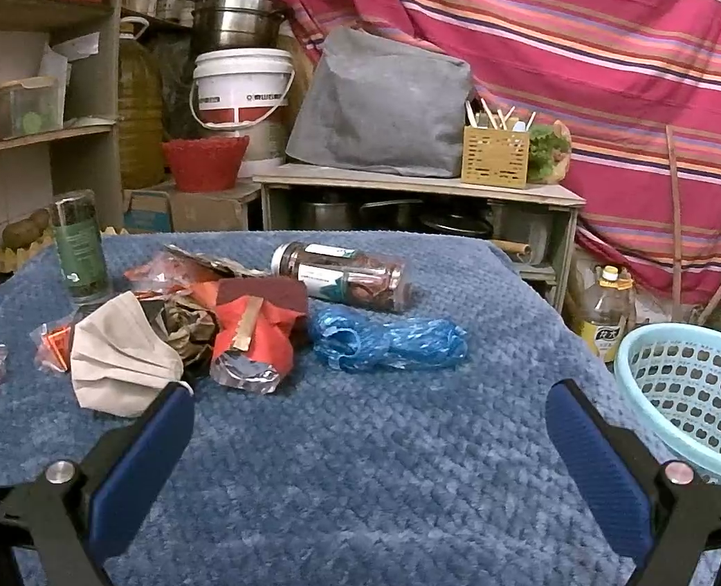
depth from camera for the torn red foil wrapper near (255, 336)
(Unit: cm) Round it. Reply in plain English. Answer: Close to 30 cm.
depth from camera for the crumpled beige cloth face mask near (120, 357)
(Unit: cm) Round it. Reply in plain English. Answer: Close to 27 cm.
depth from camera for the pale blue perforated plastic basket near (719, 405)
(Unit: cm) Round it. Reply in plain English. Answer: Close to 36 cm.
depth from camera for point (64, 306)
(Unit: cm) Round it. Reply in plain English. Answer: Close to 42 cm.
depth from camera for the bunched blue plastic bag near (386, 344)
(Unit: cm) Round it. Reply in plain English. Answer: Close to 33 cm.
